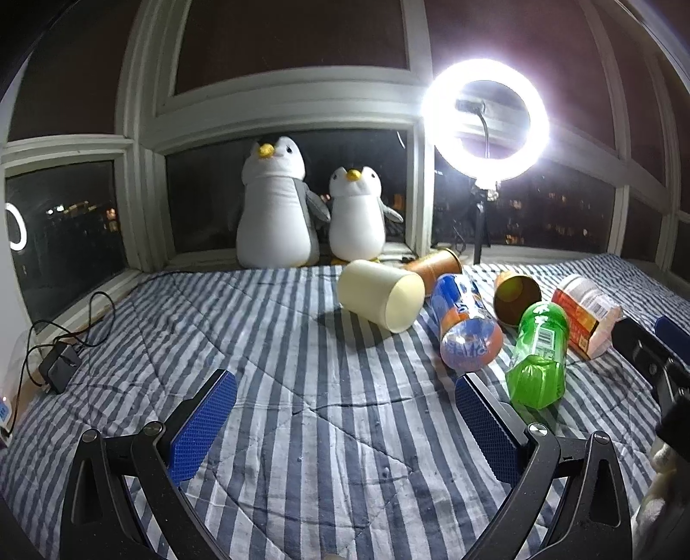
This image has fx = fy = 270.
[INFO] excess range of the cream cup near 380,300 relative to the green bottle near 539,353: 4.6 in.
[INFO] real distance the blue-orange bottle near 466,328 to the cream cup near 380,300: 4.0 in.
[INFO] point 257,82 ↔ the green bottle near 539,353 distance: 26.8 in.
